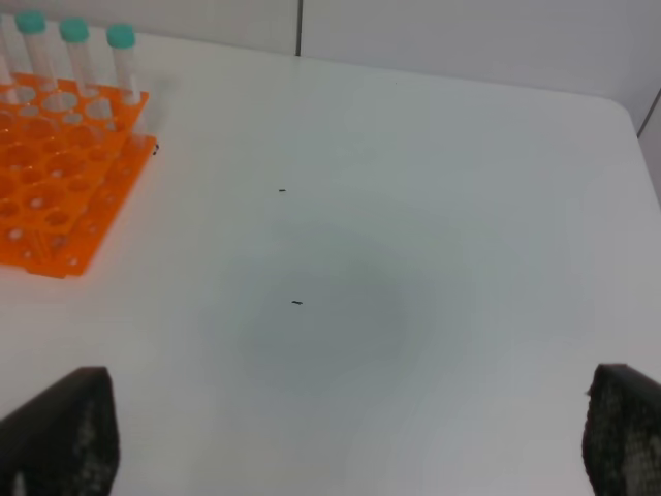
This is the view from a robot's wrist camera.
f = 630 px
How much extra distance from the camera does the surface at 397,88 have compared with the surface at 70,36 in m? Leave out the unit. Answer: 0.166
How far back from the lens is the surface at 390,146 in m? Leave out the unit. Answer: 0.617
For this image, is the camera closer to the surface at 375,36 or not, when compared with the surface at 34,172? Reply YES or NO. Answer: NO.
Find the depth of the surface at 447,405. I need it in m. Leave out the unit. Answer: 0.429
Depth to the surface at 559,454, please. I need it in m. Leave out the unit. Answer: 0.413
